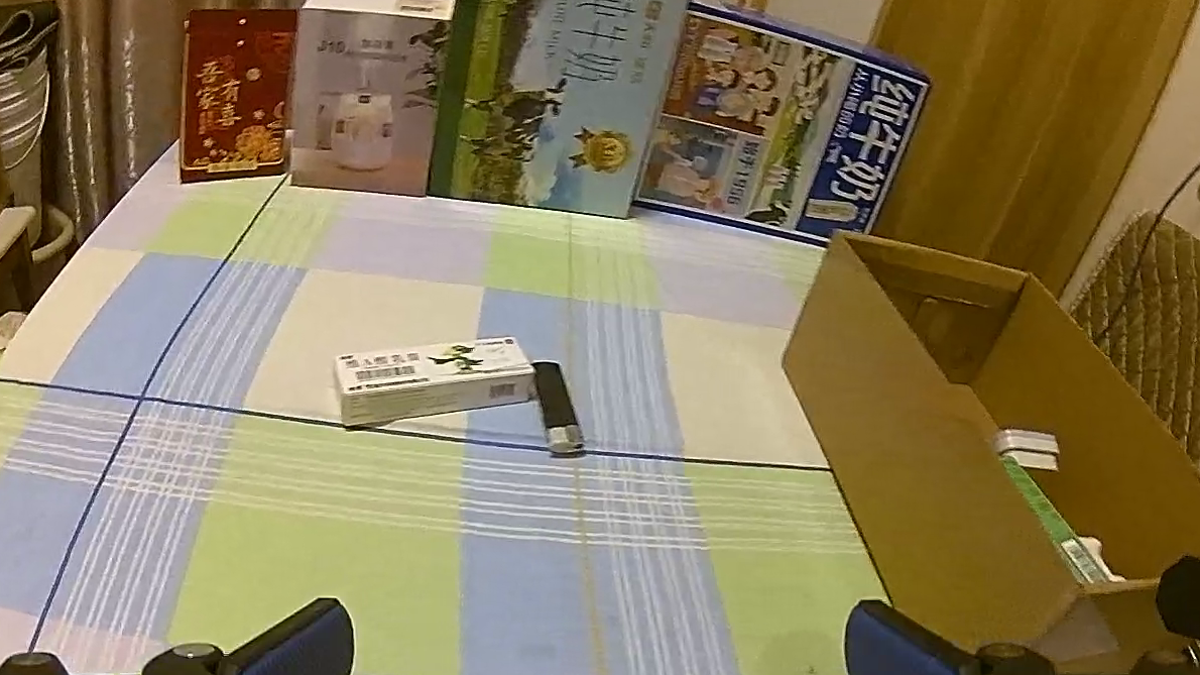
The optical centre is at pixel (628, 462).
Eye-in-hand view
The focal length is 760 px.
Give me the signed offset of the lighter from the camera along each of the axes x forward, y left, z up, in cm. (49.9, 2.9, 0.9)
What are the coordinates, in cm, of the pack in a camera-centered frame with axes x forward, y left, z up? (46.1, 10.4, 2.4)
